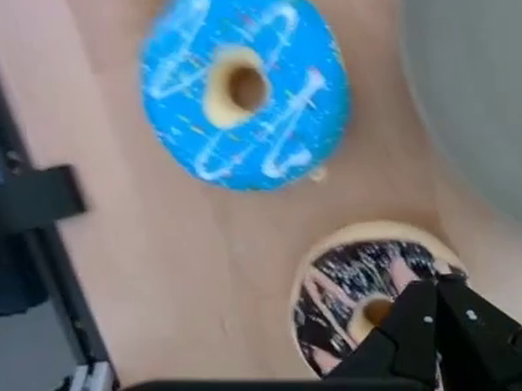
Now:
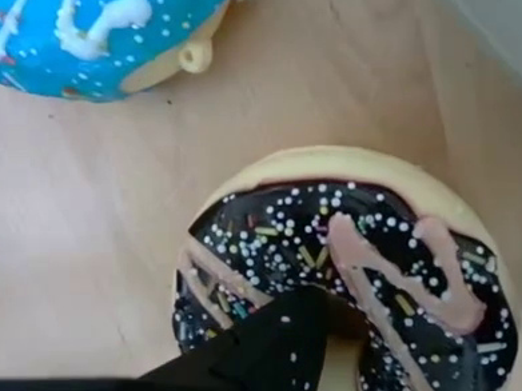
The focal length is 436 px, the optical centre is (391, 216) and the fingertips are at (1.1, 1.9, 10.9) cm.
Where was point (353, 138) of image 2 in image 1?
[392, 215]
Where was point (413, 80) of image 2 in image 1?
[423, 189]
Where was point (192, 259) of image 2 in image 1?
[315, 280]
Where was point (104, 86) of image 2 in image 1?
[272, 187]
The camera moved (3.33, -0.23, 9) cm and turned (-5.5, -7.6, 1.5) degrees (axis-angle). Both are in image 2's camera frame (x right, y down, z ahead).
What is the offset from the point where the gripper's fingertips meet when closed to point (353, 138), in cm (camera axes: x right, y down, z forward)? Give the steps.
Match in image 1: (392, 215)
Lens distortion: small
Corrected for the turn = (392, 215) rotated by (5.5, 7.6, -1.5) degrees = (450, 172)
Parallax in x = 450 − 353 = 97 px
Pixels from centre = 450 − 391 = 59 px
Depth = (focal length × move right − pixels from centre × move ahead) ÷ parallax = (436 × 3.33 − 59 × 9) ÷ 97 = (1451.88 − 531) ÷ 97 = 920.88 ÷ 97 = 9.5 cm
Right of the camera = (x − centre x) × depth ÷ focal length = (353 − 391) × 9.5 ÷ 436 = -0.8 cm
Down from the camera = (y − centre y) × depth ÷ focal length = (138 − 216) × 9.5 ÷ 436 = -1.7 cm
From the fingertips = (right, down, depth) − fingertips = (-0.8, -1.7, 9.5) − (1.1, 1.9, 10.9) = (-1.9, -3.6, -1.4) cm
Between the fingers? no
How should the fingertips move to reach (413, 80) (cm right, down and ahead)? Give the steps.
Match in image 1: (423, 189)
Lens distortion: small
Corrected for the turn = (423, 189) rotated by (5.5, 7.6, -1.5) degrees = (481, 144)
Parallax in x = 481 − 413 = 68 px
Pixels from centre = 481 − 391 = 90 px
Depth = (focal length × move right − pixels from centre × move ahead) ÷ parallax = (436 × 3.33 − 90 × 9) ÷ 68 = (1451.88 − 810) ÷ 68 = 641.88 ÷ 68 = 9.4 cm
Right of the camera = (x − centre x) × depth ÷ focal length = (413 − 391) × 9.4 ÷ 436 = 0.5 cm
Down from the camera = (y − centre y) × depth ÷ focal length = (80 − 216) × 9.4 ÷ 436 = -2.9 cm
From the fingertips = (right, down, depth) − fingertips = (0.5, -2.9, 9.4) − (1.1, 1.9, 10.9) = (-0.6, -4.8, -1.5) cm
Between the fingers? no
